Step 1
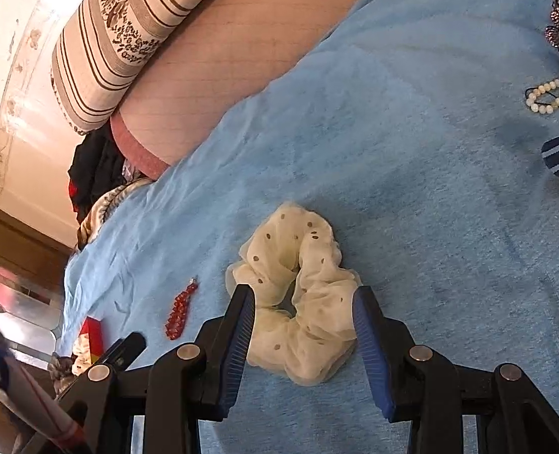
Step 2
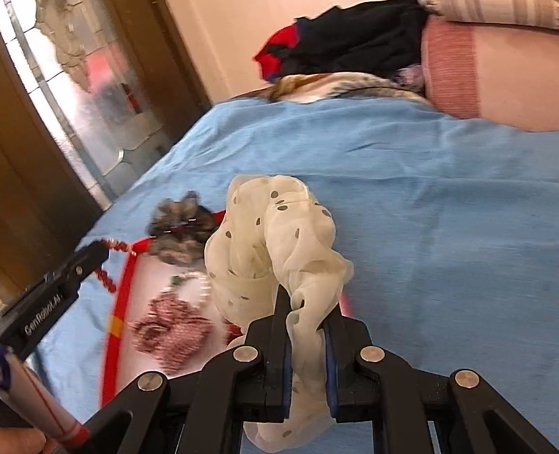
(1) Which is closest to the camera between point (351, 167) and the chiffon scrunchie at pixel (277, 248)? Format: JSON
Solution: {"value": "chiffon scrunchie at pixel (277, 248)"}
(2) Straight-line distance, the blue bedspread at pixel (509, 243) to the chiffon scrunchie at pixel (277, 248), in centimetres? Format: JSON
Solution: {"value_cm": 27.3}
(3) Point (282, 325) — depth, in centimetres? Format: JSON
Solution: {"value_cm": 9.1}
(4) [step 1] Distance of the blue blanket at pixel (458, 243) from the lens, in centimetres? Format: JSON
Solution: {"value_cm": 15.8}
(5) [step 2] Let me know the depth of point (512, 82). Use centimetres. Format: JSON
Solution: {"value_cm": 36.9}
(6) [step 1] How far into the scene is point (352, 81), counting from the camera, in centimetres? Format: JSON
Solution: {"value_cm": 29.2}
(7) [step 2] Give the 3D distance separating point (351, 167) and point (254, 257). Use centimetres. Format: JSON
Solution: {"value_cm": 33.1}
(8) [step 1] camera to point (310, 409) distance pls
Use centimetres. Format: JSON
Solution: {"value_cm": 18.2}
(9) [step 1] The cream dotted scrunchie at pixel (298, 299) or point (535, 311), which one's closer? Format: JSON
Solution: {"value": "point (535, 311)"}
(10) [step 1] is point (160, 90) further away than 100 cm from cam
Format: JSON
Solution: {"value": false}
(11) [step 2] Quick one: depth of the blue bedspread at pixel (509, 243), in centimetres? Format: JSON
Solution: {"value_cm": 25.5}
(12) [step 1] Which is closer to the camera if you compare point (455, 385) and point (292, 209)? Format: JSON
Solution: {"value": "point (455, 385)"}
